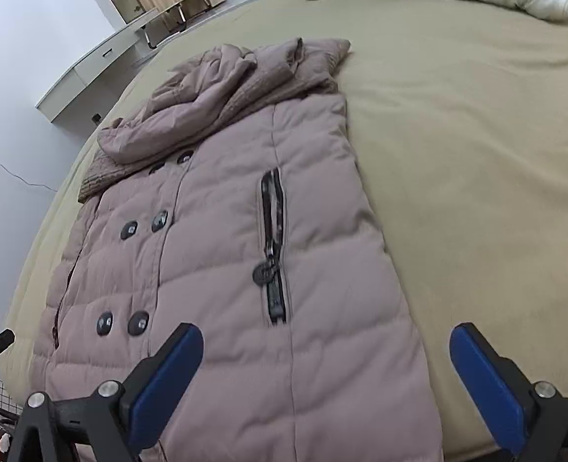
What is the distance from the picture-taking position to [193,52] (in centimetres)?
93.6

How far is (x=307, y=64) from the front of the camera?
0.36m

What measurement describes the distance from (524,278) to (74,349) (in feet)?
1.37

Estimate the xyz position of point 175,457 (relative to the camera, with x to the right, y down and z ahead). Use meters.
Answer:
(-0.084, 0.159, 0.164)

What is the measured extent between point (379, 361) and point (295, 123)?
24.5 cm

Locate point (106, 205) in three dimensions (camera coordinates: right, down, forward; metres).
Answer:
(-0.274, -0.039, 0.410)

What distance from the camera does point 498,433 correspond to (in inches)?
2.13

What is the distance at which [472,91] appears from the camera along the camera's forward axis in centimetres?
26.1

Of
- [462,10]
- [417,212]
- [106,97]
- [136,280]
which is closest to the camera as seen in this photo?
[417,212]

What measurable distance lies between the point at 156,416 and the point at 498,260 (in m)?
0.20

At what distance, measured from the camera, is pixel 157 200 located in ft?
1.11

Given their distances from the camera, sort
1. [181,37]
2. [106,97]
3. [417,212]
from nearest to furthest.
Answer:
[417,212] → [181,37] → [106,97]

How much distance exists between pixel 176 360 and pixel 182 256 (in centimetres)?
18.6

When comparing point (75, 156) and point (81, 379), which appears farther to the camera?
point (75, 156)

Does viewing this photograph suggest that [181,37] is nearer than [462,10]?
No

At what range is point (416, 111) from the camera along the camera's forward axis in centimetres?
27.1

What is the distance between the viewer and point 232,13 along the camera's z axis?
3.975ft

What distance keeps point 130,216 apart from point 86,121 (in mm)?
2243

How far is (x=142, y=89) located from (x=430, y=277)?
1066mm

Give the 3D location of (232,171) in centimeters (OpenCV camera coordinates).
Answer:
(-5.3, -5.9, 30.2)

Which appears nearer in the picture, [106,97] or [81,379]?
[81,379]

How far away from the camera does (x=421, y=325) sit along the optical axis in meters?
0.16

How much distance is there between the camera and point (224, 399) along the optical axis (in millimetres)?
175
